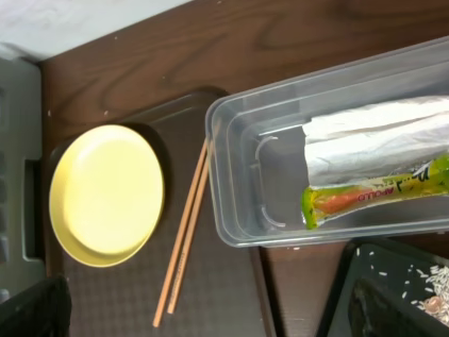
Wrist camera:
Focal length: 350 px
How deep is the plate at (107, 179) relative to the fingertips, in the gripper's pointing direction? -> approximately 357mm
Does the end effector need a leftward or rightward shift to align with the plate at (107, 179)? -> left
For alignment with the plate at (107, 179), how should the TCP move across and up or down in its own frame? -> left: 136mm, down: 125mm
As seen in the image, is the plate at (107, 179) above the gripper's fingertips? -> yes
